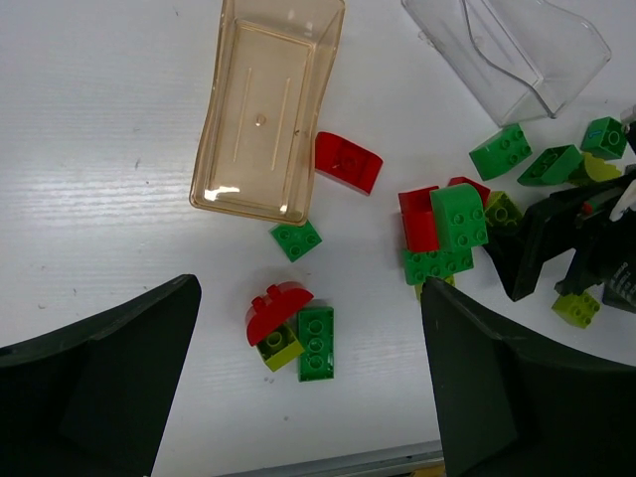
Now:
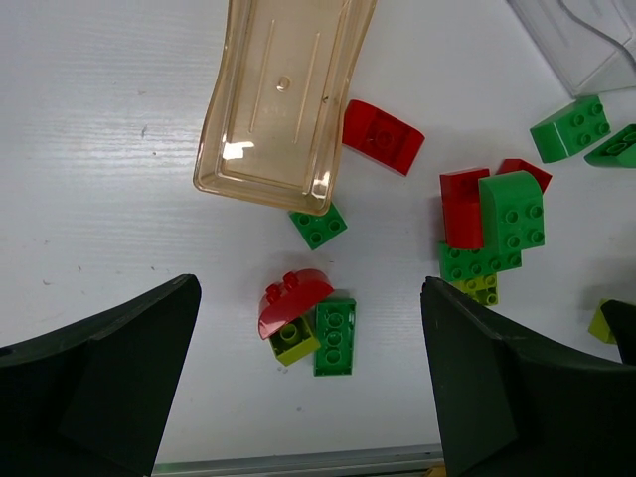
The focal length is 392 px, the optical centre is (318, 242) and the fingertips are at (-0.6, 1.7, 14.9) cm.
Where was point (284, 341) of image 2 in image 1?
[270, 348]
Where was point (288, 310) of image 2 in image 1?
[273, 317]
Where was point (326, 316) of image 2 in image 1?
[307, 324]
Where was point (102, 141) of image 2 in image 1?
[99, 173]
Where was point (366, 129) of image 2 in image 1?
[333, 156]
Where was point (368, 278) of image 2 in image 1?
[342, 287]
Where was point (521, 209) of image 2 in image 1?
[466, 212]
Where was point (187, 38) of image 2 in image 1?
[177, 83]
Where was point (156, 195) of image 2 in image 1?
[148, 219]
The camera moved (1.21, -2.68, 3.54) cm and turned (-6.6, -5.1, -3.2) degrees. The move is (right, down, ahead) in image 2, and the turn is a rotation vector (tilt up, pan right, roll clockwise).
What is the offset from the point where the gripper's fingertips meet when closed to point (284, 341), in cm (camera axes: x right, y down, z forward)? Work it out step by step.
In image 1: (270, 348)
Lens distortion: small
With the camera's turn undone = (270, 348) rotated by (6.6, 5.1, 3.2) degrees = (301, 298)
Shift in y = 298 - 341 = -43 px
Pixels from centre = 298 - 242 = 56 px
Depth = (focal length * move down - pixels from centre * move ahead) / shift = (392 * (-2.68) - 56 * 3.54) / (-43) = (-1050.56 - 198.24) / (-43) = -1248.8 / (-43) = 29.0 cm
Right of the camera = (x - centre x) * depth / focal length = (284 - 318) * 29.0 / 392 = -2.5 cm
Down from the camera = (y - centre y) * depth / focal length = (341 - 242) * 29.0 / 392 = 7.3 cm
From the fingertips = (right, down, depth) - fingertips = (-2.5, 7.3, 29.0) - (-0.6, 1.7, 14.9) = (-1.9, 5.6, 14.1) cm
Would closing now pinch that exact spot? no
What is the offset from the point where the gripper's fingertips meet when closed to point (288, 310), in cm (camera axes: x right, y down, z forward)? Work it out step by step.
In image 1: (273, 317)
Lens distortion: small
With the camera's turn undone = (273, 317) rotated by (6.6, 5.1, 3.2) degrees = (306, 269)
Shift in y = 269 - 310 = -41 px
Pixels from centre = 269 - 242 = 27 px
Depth = (focal length * move down - pixels from centre * move ahead) / shift = (392 * (-2.68) - 27 * 3.54) / (-41) = (-1050.56 - 95.58) / (-41) = -1146.14 / (-41) = 28.0 cm
Right of the camera = (x - centre x) * depth / focal length = (288 - 318) * 28.0 / 392 = -2.1 cm
Down from the camera = (y - centre y) * depth / focal length = (310 - 242) * 28.0 / 392 = 4.9 cm
From the fingertips = (right, down, depth) - fingertips = (-2.1, 4.9, 28.0) - (-0.6, 1.7, 14.9) = (-1.5, 3.2, 13.1) cm
Would closing now pinch that exact spot? no
